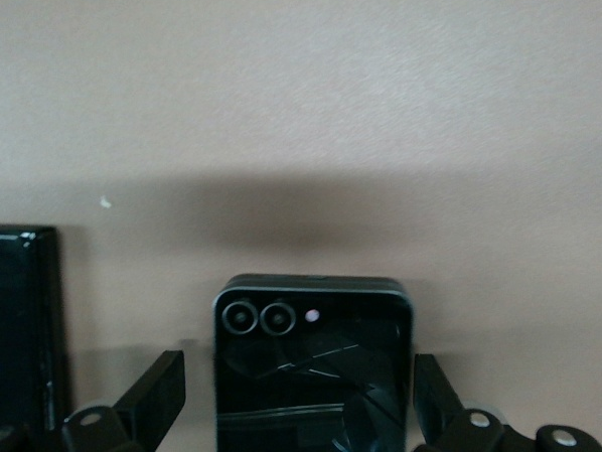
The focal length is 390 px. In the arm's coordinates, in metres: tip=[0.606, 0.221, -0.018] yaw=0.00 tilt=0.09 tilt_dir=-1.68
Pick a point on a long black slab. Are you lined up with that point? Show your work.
Long black slab: pixel (25, 331)
Going straight down, the gripper lands at: (300, 362)
Offset right in the picture ≈ -0.098 m
Offset up in the picture ≈ 0.025 m
Picture right, in the arm's axes = (cos(yaw), sin(yaw)) = (cos(0.00), sin(0.00)) = (1.000, 0.000)
Picture up, in the arm's axes = (-sin(yaw), cos(yaw)) = (0.000, 1.000)
Move = offset right × picture right + offset up × picture up = -0.098 × (1.000, 0.000) + 0.025 × (0.000, 1.000) = (-0.098, 0.025) m
New position = tip + move = (0.606, 0.221) + (-0.098, 0.025) = (0.508, 0.246) m
Distance to move = √((-0.098)² + 0.025²) = 0.101 m
Lined up (within 0.02 m)? 0.101 ≥ 0.02, so no
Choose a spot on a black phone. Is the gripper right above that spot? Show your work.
Black phone: pixel (313, 366)
Going straight down, the gripper lands at: (300, 362)
Offset right in the picture ≈ 0.006 m
Offset up in the picture ≈ 0.011 m
Picture right, in the arm's axes = (cos(yaw), sin(yaw)) = (cos(0.00), sin(0.00)) = (1.000, 0.000)
Picture up, in the arm's axes = (-sin(yaw), cos(yaw)) = (0.000, 1.000)
Move = offset right × picture right + offset up × picture up = 0.006 × (1.000, 0.000) + 0.011 × (0.000, 1.000) = (0.006, 0.011) m
New position = tip + move = (0.606, 0.221) + (0.006, 0.011) = (0.612, 0.232) m
Distance to move = √(0.006² + 0.011²) = 0.013 m
Lined up (within 0.02 m)? 0.013 < 0.02, so yes
